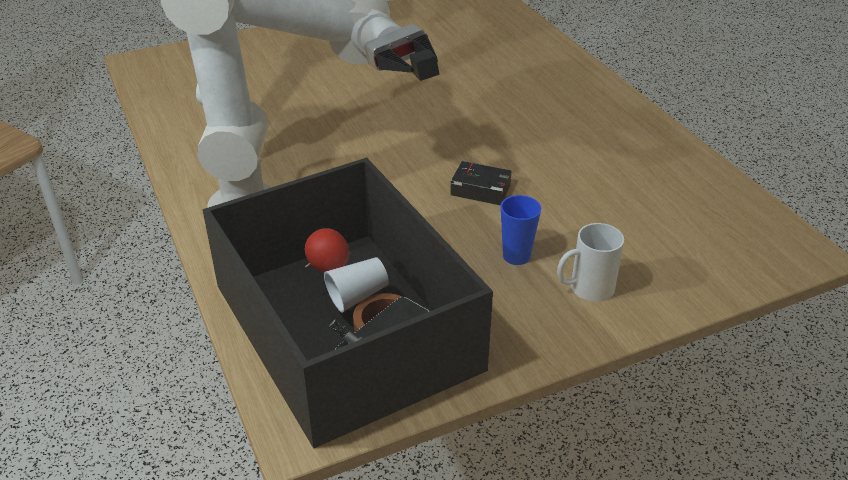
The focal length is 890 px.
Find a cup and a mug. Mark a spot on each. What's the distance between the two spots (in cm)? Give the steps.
Cup: pixel (355, 282), depth ≈ 141.6 cm
Mug: pixel (593, 263), depth ≈ 146.5 cm
Gap across the image ≈ 39.1 cm
Depth gap = 146.5 − 141.6 = 4.9 cm
Distance = √(gap across the image² + depth gap²) = √(39.1² + 4.9²) = 39.4 cm
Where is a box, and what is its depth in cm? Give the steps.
Pixel: (480, 183)
Edge pixels: (453, 177), (508, 188)
Apparent size = √((508 − 453)² + (188 − 177)²) = 56 px
Physical size ≈ 11.0 cm
Depth = focal length × physical size ÷ apparent size = 890 × 11.0 ÷ 56 = 174.8 cm
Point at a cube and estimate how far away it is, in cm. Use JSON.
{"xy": [424, 64], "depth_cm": 146.2}
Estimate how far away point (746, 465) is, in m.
2.026
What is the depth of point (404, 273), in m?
1.547
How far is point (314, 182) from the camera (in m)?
1.512
